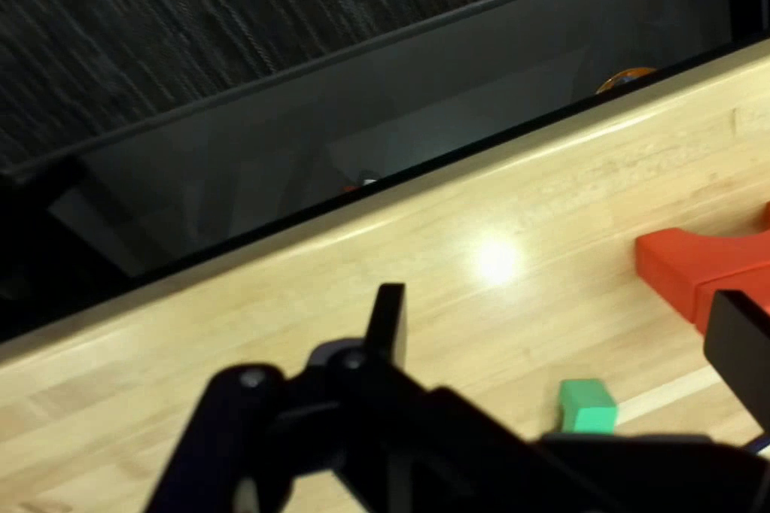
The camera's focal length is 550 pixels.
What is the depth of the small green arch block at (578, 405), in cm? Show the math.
Real span ~ 5.2 cm
Edges: (556, 404), (618, 407)
Apparent span = sqrt((618 - 556)**2 + (407 - 404)**2) = 62 px
Distance from the camera = focal length * real span / apparent span = 550 * 5.2 / 62 = 46.1 cm
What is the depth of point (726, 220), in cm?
44.3
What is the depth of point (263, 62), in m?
1.21
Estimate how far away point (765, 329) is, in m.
0.13
